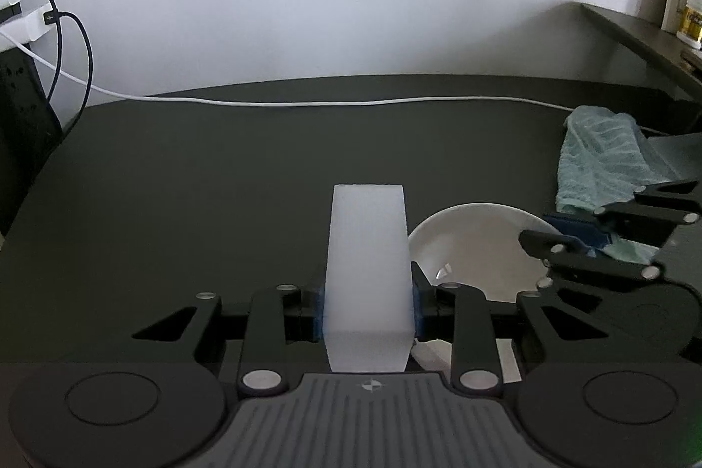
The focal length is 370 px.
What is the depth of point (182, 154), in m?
0.316
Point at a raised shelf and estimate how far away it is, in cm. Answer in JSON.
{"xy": [667, 46], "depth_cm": 34.8}
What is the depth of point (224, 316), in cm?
8.9
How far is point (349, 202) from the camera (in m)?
0.142
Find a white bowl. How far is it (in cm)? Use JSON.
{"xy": [467, 251], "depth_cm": 22.4}
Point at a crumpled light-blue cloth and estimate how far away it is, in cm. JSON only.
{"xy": [597, 156], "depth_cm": 35.5}
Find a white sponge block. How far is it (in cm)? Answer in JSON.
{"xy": [368, 246], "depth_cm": 12.8}
